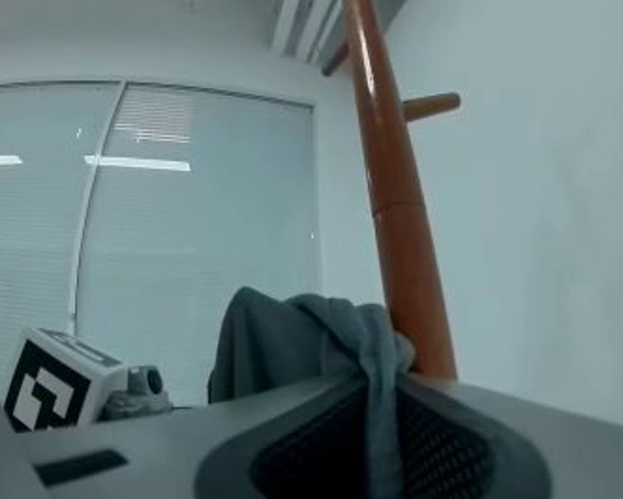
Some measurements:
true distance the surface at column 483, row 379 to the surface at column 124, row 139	1.72 metres
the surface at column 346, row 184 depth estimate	1.39 metres
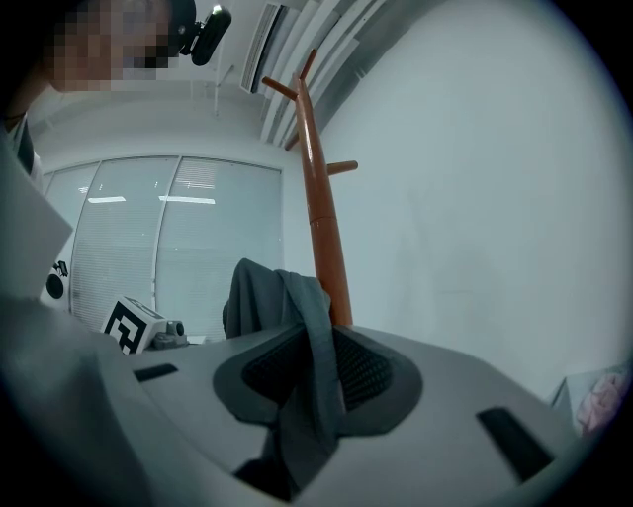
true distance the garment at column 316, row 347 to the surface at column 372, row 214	0.78 metres
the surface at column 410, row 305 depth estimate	0.56 metres
